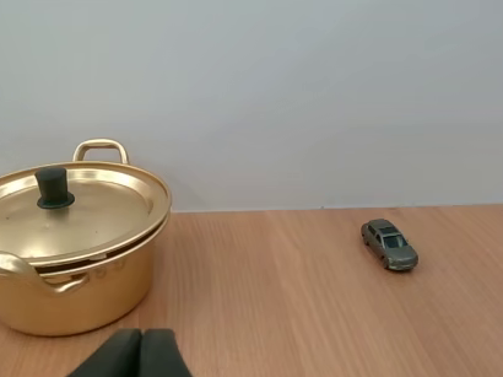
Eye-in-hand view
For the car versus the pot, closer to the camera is the pot.
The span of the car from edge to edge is 2.9 centimetres.
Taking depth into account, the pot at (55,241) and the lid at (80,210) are 4.1 centimetres apart.
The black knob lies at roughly 34.2 centimetres from the camera.
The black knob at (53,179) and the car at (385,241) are 27.7 centimetres apart.
